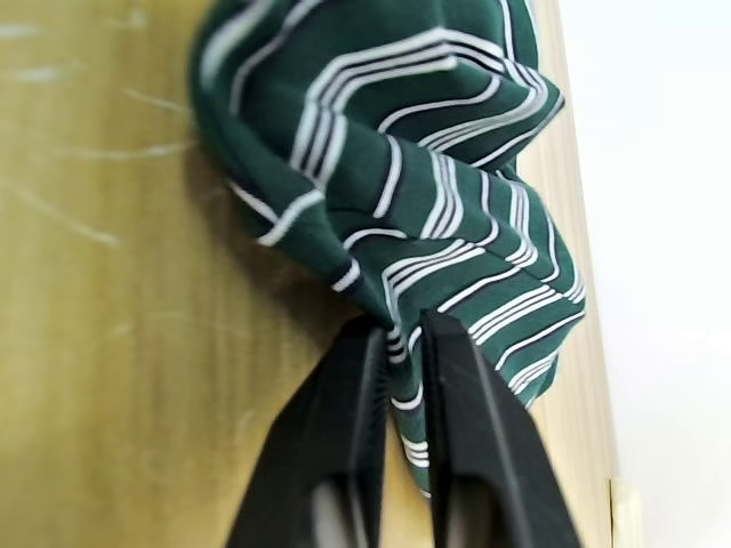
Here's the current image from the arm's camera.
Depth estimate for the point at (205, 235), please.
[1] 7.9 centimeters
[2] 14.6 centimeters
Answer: 1
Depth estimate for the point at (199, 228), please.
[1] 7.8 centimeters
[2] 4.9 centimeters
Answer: 1
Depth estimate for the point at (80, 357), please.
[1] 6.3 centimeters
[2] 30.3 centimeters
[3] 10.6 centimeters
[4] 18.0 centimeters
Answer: 1
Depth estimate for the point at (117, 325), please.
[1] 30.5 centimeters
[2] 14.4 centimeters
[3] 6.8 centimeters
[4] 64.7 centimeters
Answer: 3
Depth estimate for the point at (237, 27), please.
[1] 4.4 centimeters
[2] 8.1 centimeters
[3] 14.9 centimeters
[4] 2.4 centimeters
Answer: 2
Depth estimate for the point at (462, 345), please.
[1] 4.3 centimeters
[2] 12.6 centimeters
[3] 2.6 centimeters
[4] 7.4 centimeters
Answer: 4
